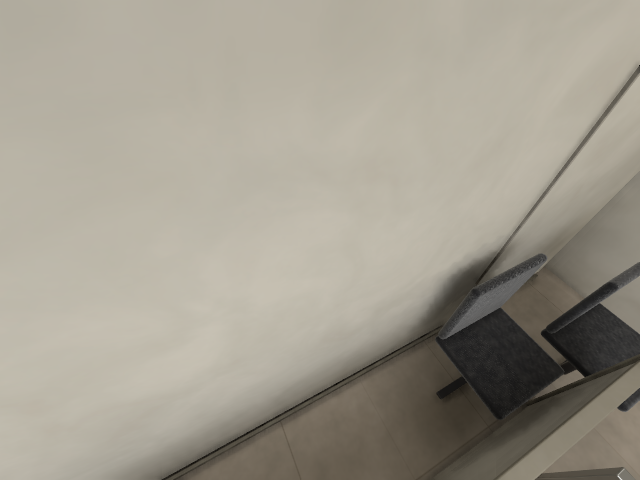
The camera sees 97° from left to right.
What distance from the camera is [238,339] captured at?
946 mm

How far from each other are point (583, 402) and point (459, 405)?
874 millimetres

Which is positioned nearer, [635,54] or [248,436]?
[635,54]

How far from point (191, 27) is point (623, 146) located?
6.319 feet

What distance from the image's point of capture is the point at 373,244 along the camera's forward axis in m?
0.923

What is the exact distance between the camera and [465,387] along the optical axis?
200.2cm

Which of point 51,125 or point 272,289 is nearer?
point 51,125

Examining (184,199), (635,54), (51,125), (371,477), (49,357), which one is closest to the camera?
(51,125)

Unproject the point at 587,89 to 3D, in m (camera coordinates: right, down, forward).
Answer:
(0.820, -0.461, 0.872)

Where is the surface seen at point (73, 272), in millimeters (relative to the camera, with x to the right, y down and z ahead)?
(-440, 58, 507)

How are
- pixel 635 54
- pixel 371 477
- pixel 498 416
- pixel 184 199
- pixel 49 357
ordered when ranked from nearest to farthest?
pixel 184 199, pixel 49 357, pixel 635 54, pixel 498 416, pixel 371 477

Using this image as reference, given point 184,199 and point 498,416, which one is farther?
point 498,416

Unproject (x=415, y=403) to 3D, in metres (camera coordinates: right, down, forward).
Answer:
(0.649, 1.112, 1.934)

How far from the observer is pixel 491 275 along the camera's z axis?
1934mm

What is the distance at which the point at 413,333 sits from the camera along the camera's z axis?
6.747 feet

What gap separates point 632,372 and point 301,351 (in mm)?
1394

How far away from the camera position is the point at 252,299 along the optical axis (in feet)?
2.699

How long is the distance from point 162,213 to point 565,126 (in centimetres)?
125.6

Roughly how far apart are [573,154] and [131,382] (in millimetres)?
1774

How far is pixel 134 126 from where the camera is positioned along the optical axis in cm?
39.8

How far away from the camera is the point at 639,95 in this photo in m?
1.068

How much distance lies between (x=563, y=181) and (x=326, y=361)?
146.4cm

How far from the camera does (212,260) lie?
64.3 centimetres
